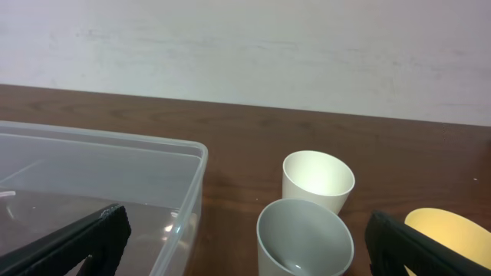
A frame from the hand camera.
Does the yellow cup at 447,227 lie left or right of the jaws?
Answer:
right
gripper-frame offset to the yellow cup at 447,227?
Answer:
right by 18.2 cm / down by 9.3 cm / forward by 9.6 cm
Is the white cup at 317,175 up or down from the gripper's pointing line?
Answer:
down
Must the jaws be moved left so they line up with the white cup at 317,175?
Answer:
nope
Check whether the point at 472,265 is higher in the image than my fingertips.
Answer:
nope
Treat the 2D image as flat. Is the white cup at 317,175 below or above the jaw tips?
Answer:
above
